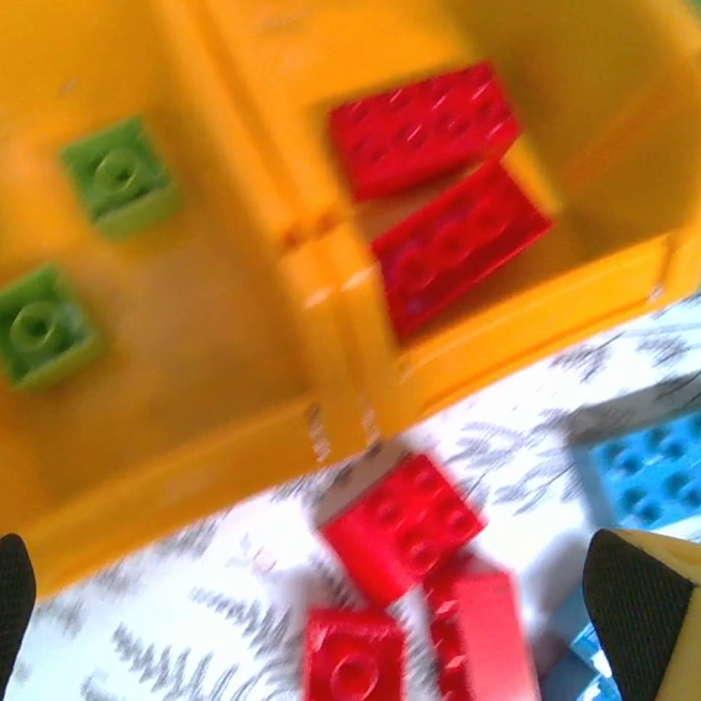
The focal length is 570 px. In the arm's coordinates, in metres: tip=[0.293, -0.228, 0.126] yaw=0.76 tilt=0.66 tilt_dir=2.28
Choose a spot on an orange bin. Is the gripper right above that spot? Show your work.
Orange bin: at (250, 365)
Going straight down, the gripper lands at: (293, 511)
Gap right in the image ≈ -0.015 m
Gap up in the image ≈ 0.052 m
Image right, in the arm's axes = (cos(yaw), sin(yaw)) = (cos(0.76), sin(0.76)) = (0.725, 0.689)
Image up, in the arm's axes = (-sin(yaw), cos(yaw)) = (-0.689, 0.725)
Move = gap right × image right + gap up × image up = -0.015 × (0.725, 0.689) + 0.052 × (-0.689, 0.725) = (-0.047, 0.027) m
Target = tip + move = (0.293, -0.228) + (-0.047, 0.027) = (0.246, -0.201) m
Length of the move = √((-0.047)² + 0.027²) = 0.054 m
Lined up (within 0.02 m)? 0.054 ≥ 0.02, so no
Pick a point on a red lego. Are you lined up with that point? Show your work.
Red lego: at (402, 138)
Going straight down, the gripper lands at: (293, 511)
Gap right in the image ≈ 0.040 m
Gap up in the image ≈ 0.129 m
Image right, in the arm's axes = (cos(yaw), sin(yaw)) = (cos(0.76), sin(0.76)) = (0.725, 0.689)
Image up, in the arm's axes = (-sin(yaw), cos(yaw)) = (-0.689, 0.725)
Move = gap right × image right + gap up × image up = 0.040 × (0.725, 0.689) + 0.129 × (-0.689, 0.725) = (-0.060, 0.121) m
Target = tip + move = (0.293, -0.228) + (-0.060, 0.121) = (0.233, -0.107) m
Length of the move = √((-0.060)² + 0.121²) = 0.135 m
Lined up (within 0.02 m)? 0.135 ≥ 0.02, so no
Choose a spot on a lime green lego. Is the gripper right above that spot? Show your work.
Lime green lego: at (43, 335)
Going straight down, the gripper lands at: (293, 511)
Gap right in the image ≈ -0.084 m
Gap up in the image ≈ 0.059 m
Image right, in the arm's axes = (cos(yaw), sin(yaw)) = (cos(0.76), sin(0.76)) = (0.725, 0.689)
Image up, in the arm's axes = (-sin(yaw), cos(yaw)) = (-0.689, 0.725)
Move = gap right × image right + gap up × image up = -0.084 × (0.725, 0.689) + 0.059 × (-0.689, 0.725) = (-0.102, -0.015) m
Target = tip + move = (0.293, -0.228) + (-0.102, -0.015) = (0.191, -0.243) m
Length of the move = √((-0.102)² + (-0.015)²) = 0.103 m
Lined up (within 0.02 m)? 0.103 ≥ 0.02, so no
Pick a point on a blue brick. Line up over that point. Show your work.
Blue brick: at (652, 478)
Going straight down, the gripper lands at: (293, 511)
Gap right in the image ≈ 0.119 m
Gap up in the image ≈ 0.010 m
Image right, in the arm's axes = (cos(yaw), sin(yaw)) = (cos(0.76), sin(0.76)) = (0.725, 0.689)
Image up, in the arm's axes = (-sin(yaw), cos(yaw)) = (-0.689, 0.725)
Move = gap right × image right + gap up × image up = 0.119 × (0.725, 0.689) + 0.010 × (-0.689, 0.725) = (0.079, 0.089) m
Target = tip + move = (0.293, -0.228) + (0.079, 0.089) = (0.372, -0.139) m
Length of the move = √(0.079² + 0.089²) = 0.119 m
Lined up to begin with (within 0.02 m)? 0.119 ≥ 0.02, so no
